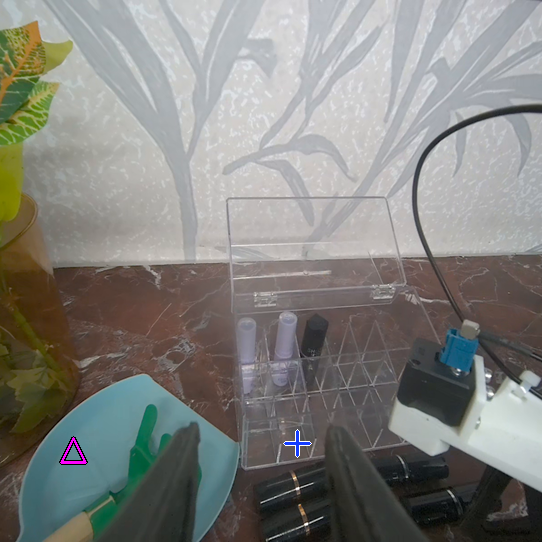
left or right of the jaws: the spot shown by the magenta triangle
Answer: left
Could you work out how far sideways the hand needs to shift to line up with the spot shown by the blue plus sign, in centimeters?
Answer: right: 3.2
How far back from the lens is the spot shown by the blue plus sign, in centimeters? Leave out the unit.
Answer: 26.8
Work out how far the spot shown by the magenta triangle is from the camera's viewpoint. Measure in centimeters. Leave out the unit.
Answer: 24.9
